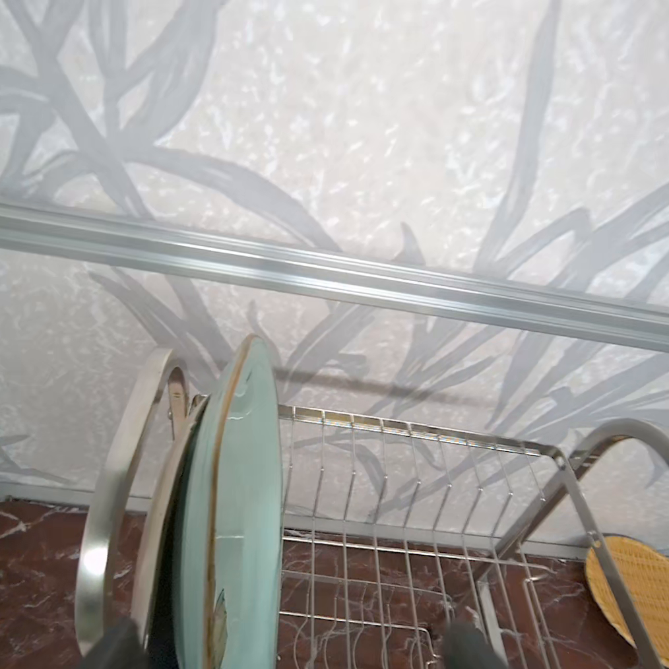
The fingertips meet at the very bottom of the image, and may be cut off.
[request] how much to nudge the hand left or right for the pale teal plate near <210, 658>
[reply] 1.0 inches to the left
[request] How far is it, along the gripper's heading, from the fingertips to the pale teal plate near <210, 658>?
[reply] 1.2 inches
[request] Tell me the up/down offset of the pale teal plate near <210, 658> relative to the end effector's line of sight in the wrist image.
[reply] 1.8 inches down
